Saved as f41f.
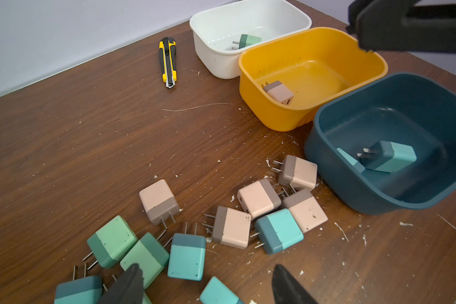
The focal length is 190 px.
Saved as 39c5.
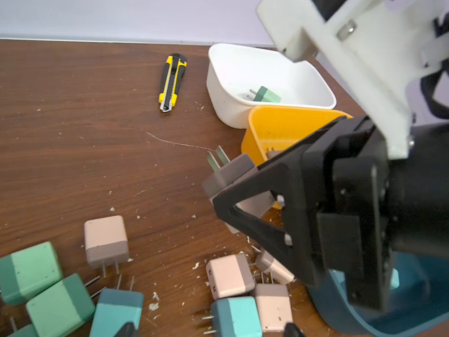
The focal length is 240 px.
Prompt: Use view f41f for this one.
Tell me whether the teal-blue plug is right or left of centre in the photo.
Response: right

